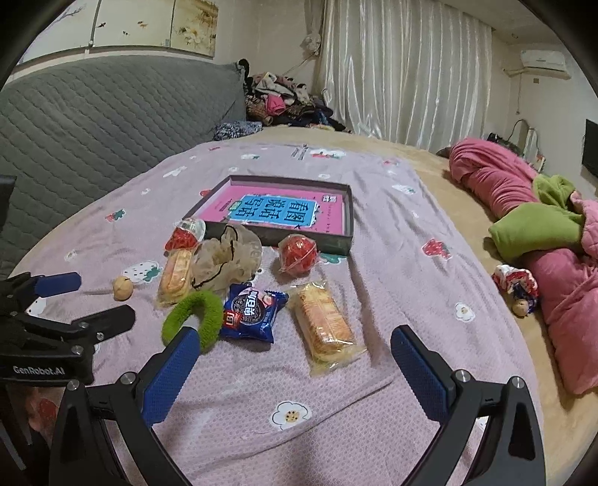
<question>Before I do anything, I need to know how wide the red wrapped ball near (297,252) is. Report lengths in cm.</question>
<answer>Something like 5.0 centimetres.</answer>
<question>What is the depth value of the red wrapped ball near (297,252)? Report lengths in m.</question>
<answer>Looks like 0.287 metres.</answer>
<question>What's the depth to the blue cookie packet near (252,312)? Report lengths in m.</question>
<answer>I'd say 0.229 metres.</answer>
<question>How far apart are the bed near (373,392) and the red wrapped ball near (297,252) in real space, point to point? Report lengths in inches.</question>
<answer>Roughly 7.3 inches in a straight line.</answer>
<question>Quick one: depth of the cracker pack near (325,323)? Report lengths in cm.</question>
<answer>Close to 21.8 centimetres.</answer>
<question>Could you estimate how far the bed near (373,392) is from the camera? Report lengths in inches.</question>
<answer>Maybe 7.3 inches.</answer>
